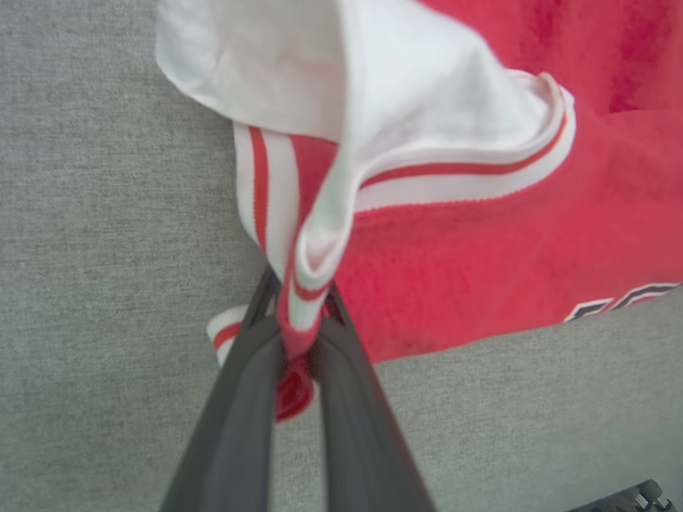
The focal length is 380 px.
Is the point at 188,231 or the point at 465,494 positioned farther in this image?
the point at 465,494

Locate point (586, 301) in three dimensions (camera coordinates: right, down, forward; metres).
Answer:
(0.105, 0.020, 0.177)

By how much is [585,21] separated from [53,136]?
21.9 cm

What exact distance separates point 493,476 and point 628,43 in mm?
208

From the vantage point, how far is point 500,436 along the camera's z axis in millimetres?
177

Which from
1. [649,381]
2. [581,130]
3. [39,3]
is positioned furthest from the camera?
[649,381]

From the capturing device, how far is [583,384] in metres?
0.191

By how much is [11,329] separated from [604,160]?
23.2cm

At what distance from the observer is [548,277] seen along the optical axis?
0.552 ft

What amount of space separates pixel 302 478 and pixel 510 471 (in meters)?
0.100

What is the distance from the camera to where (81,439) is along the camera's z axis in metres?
0.112

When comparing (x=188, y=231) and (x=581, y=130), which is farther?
(x=581, y=130)

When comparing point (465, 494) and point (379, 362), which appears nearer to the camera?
point (379, 362)

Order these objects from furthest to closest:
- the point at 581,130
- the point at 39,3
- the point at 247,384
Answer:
the point at 581,130 > the point at 39,3 > the point at 247,384

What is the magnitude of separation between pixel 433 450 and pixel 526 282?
0.080 m

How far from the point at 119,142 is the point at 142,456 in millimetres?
108

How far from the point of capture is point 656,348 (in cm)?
20.8

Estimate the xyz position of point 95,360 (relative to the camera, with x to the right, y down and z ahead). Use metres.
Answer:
(-0.080, 0.035, 0.111)

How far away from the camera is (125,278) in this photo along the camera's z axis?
11.3 cm

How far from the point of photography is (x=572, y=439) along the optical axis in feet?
0.642

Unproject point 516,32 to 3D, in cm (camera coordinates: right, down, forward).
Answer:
(7.2, -9.4, 16.2)

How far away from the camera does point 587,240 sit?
0.173 meters

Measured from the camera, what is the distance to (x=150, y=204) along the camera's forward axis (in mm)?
115
